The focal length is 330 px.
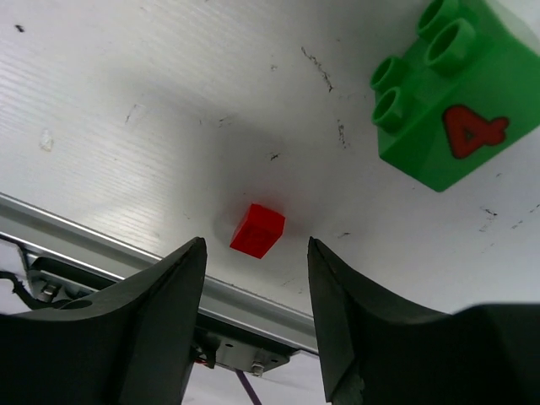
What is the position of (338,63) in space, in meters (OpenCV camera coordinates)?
(0.019, -0.040, 0.092)

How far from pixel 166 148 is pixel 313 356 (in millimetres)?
215

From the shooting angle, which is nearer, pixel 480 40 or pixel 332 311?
pixel 480 40

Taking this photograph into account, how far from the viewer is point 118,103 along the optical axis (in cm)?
11.5

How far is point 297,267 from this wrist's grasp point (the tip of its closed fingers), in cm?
3.8

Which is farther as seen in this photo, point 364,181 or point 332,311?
point 364,181

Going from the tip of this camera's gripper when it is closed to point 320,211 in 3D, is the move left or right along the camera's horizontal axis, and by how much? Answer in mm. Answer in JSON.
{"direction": "right", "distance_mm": 27}

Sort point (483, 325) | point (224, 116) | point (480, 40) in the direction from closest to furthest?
point (483, 325), point (480, 40), point (224, 116)

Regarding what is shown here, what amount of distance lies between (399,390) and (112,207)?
0.152 m

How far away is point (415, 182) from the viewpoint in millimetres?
119

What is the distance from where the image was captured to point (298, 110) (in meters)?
0.106

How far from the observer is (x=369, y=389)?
0.215ft

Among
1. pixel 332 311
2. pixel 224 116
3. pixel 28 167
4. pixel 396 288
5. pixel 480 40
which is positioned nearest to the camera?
pixel 480 40

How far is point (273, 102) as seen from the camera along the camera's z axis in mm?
105

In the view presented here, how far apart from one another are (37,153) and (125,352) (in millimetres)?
118

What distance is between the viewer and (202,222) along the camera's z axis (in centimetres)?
16.1

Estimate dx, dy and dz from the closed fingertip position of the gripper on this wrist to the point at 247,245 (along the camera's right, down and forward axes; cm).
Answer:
(-0.4, 0.1, 0.1)

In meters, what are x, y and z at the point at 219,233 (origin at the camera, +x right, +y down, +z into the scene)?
(-0.025, 0.013, 0.165)

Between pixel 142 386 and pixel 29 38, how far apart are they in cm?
10.8

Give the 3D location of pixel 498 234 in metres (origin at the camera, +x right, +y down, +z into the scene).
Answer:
(0.092, 0.011, 0.132)

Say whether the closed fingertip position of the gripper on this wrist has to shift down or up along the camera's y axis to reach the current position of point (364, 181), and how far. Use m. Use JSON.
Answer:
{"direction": "up", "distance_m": 0.026}

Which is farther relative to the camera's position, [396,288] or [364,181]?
[396,288]

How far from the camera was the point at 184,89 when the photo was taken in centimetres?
10.7

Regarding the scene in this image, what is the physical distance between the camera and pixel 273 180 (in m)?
0.131

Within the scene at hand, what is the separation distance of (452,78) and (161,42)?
0.258 ft

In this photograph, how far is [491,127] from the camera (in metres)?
0.064

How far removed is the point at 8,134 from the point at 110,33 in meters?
0.078
